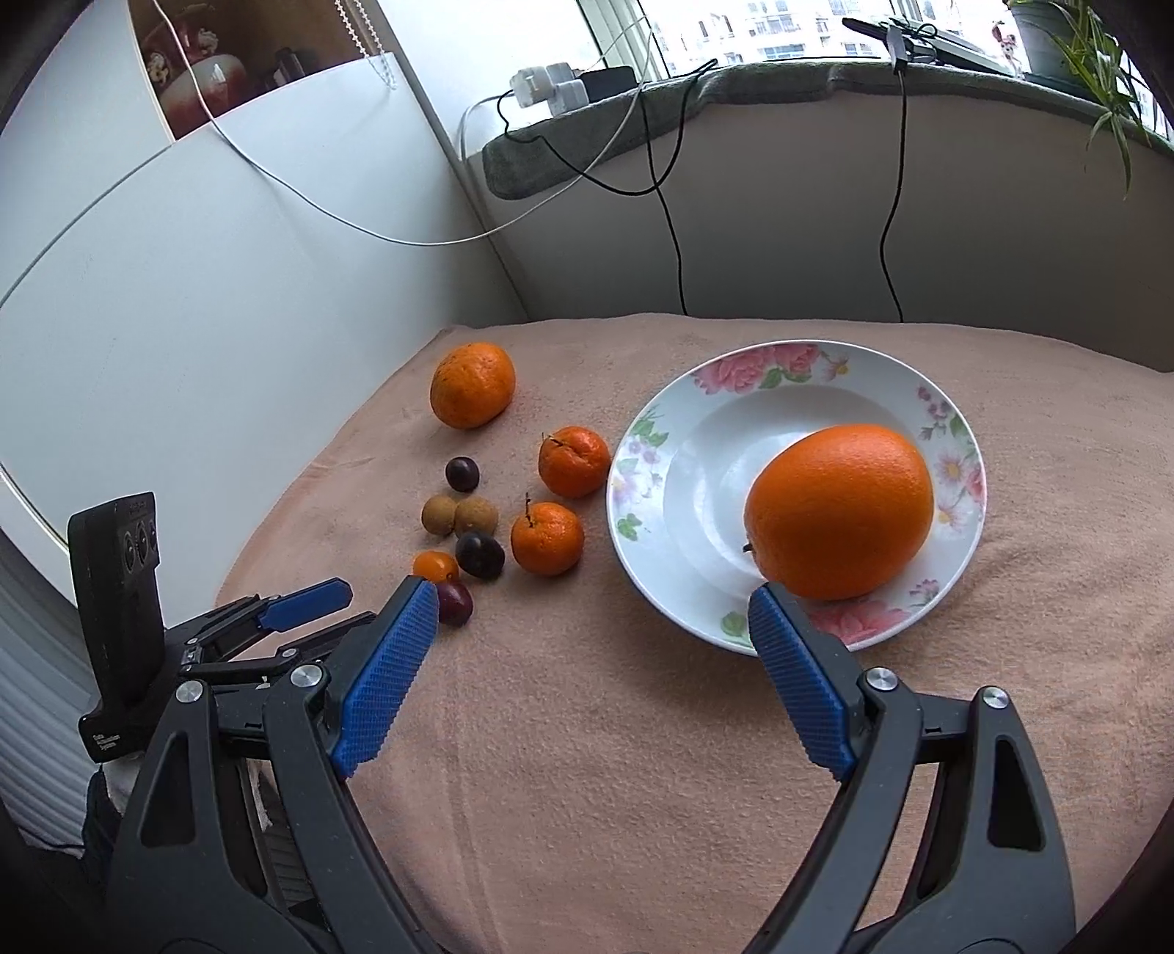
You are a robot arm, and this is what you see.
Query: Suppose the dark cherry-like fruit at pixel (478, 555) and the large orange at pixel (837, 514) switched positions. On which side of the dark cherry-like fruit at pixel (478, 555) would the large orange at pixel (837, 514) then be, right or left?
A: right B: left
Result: B
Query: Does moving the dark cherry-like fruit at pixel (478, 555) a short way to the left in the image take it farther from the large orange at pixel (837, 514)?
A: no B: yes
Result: B
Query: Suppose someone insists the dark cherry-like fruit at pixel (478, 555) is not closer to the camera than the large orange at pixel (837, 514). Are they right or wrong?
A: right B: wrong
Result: A
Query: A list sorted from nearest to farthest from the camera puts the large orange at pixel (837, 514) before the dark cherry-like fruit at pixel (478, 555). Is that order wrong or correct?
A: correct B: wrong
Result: A
